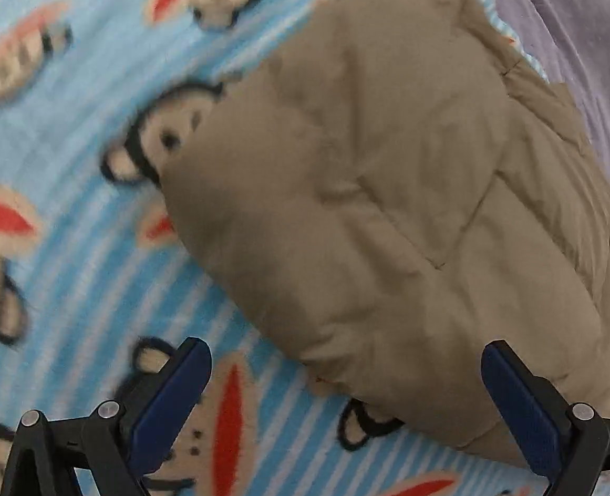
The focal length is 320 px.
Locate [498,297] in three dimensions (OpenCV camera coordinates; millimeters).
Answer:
(82, 22, 119)

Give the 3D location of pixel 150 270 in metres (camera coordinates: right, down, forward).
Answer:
(-0.063, 0.009, 0.122)

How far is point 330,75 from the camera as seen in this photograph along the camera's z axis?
11.8 centimetres

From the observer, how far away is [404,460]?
0.494 ft

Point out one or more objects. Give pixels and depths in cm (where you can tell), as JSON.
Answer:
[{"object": "blue striped monkey-print blanket", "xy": [52, 110]}, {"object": "tan quilted jacket", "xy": [404, 203], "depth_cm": 12.2}, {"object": "purple blanket", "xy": [603, 45]}]

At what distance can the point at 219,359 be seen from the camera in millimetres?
128

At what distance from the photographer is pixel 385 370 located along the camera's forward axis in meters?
0.119

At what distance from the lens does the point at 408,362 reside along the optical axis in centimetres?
11.7

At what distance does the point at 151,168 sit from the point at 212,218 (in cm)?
4.3

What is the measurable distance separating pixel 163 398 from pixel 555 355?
0.161m

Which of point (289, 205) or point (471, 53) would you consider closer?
point (289, 205)

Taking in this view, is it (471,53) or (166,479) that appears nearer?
(166,479)

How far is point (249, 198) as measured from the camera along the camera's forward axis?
0.358 ft

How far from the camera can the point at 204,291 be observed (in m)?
0.129

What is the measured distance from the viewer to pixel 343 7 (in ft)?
0.410

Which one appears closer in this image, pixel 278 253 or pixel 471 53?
pixel 278 253

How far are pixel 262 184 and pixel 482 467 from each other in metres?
0.239
